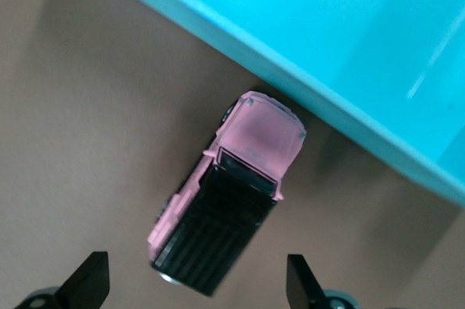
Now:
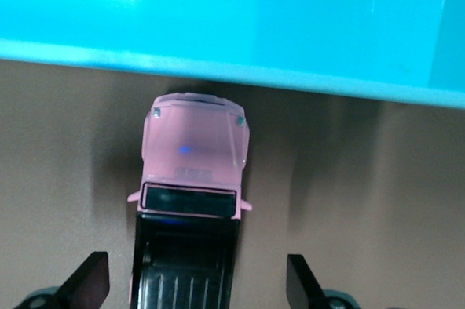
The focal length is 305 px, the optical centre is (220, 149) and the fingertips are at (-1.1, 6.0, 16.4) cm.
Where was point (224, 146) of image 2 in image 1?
[283, 147]
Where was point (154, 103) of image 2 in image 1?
[247, 94]
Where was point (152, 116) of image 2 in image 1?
[246, 103]
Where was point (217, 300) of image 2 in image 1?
[234, 249]
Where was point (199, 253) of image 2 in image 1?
[243, 211]
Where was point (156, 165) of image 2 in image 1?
[233, 139]
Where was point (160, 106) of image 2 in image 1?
[254, 99]
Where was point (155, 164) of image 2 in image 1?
[233, 137]
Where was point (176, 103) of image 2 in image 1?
[265, 102]
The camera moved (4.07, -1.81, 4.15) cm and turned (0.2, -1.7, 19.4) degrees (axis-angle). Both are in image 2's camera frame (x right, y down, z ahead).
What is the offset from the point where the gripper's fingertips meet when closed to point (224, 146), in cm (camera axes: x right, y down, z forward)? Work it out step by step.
Same point in image 1: (283, 147)
Lens distortion: small
With the camera's turn undone = (283, 147) rotated by (-0.2, 1.7, -19.4) degrees = (288, 126)
Shift in x = 288 - 224 = 64 px
Pixels from centre = 288 - 220 = 68 px
Depth = (focal length × move right - pixels from centre × move ahead) / shift = (305 × 4.07 - 68 × 4.15) / 64 = (1241.35 - 282.2) / 64 = 959.15 / 64 = 15.0 cm
Right of the camera = (x - centre x) × depth / focal length = (224 - 220) × 15.0 / 305 = 0.2 cm
Down from the camera = (y - centre y) × depth / focal length = (146 - 149) × 15.0 / 305 = -0.1 cm
From the fingertips = (right, down, depth) - fingertips = (0.2, -0.1, 15.0) - (-1.1, 6.0, 16.4) = (1.3, -6.1, -1.4) cm
Is that point where the fingertips would close? no
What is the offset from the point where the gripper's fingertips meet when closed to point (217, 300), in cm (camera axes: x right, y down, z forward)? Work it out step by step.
Same point in image 1: (234, 249)
Lens distortion: small
With the camera's turn undone = (234, 249) rotated by (-0.2, 1.7, -19.4) degrees = (276, 239)
Shift in y = 239 - 300 = -61 px
Pixels from centre = 239 - 149 = 90 px
Depth = (focal length × move down - pixels from centre × move ahead) / shift = (305 × (-1.81) - 90 × 4.15) / (-61) = (-552.05 - 373.5) / (-61) = -925.55 / (-61) = 15.2 cm
Right of the camera = (x - centre x) × depth / focal length = (217 - 220) × 15.2 / 305 = -0.1 cm
Down from the camera = (y - centre y) × depth / focal length = (300 - 149) × 15.2 / 305 = 7.5 cm
From the fingertips = (right, down, depth) - fingertips = (-0.1, 7.5, 15.2) - (-1.1, 6.0, 16.4) = (1.0, 1.5, -1.2) cm
Is that point where the fingertips would close? maybe
